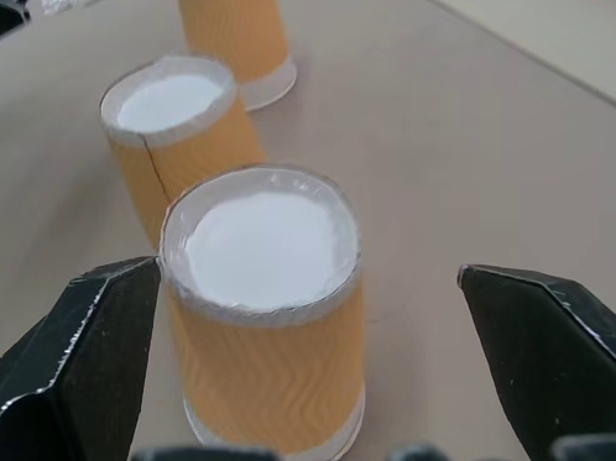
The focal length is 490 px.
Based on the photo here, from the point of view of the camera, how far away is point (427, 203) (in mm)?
243

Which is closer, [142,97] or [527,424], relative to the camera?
[527,424]

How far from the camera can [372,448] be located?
0.166m

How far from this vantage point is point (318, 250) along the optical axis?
0.422ft

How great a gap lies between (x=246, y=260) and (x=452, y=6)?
1.107 ft

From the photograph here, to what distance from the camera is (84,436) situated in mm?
60

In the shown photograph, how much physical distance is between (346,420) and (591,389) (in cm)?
10.1

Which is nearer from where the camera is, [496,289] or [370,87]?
[496,289]

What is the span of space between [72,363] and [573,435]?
0.227 ft

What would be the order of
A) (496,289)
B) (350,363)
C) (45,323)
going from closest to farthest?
(45,323)
(496,289)
(350,363)

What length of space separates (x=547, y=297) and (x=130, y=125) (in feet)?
0.488

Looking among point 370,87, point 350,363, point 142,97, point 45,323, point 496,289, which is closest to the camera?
point 45,323

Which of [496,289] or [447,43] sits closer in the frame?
[496,289]

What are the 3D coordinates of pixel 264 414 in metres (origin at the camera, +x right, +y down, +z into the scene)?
(-0.013, 0.052, 0.136)

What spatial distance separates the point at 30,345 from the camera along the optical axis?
61 mm

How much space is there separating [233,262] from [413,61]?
0.259m

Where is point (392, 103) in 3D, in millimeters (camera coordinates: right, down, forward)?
(52, -78, 307)

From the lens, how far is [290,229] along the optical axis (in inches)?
5.32

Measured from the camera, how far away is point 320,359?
130mm

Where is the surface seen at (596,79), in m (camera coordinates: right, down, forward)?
(0.168, -0.088, 0.297)

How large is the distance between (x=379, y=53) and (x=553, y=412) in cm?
31.4

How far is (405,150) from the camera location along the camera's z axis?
274 millimetres

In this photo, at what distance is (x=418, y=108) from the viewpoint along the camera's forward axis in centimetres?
29.9
